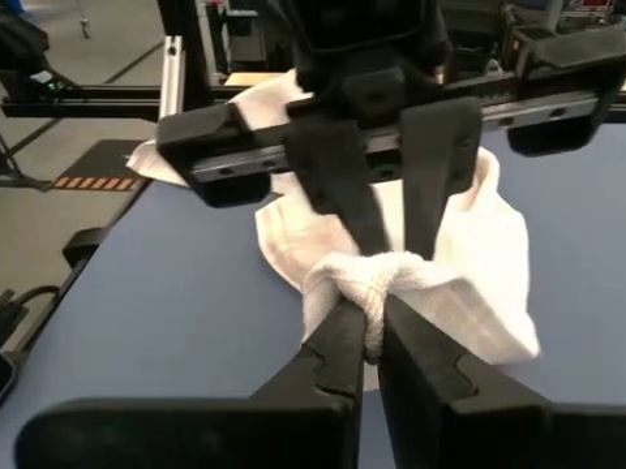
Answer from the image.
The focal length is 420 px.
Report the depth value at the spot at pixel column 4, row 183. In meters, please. About 1.966 meters
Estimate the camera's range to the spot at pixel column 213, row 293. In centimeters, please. About 32.7 centimeters
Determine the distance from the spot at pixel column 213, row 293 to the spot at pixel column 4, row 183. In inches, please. About 83.3 inches
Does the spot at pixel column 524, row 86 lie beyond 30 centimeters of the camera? No
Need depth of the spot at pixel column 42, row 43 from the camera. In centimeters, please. About 57.0 centimeters
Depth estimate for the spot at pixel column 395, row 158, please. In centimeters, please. About 17.0 centimeters
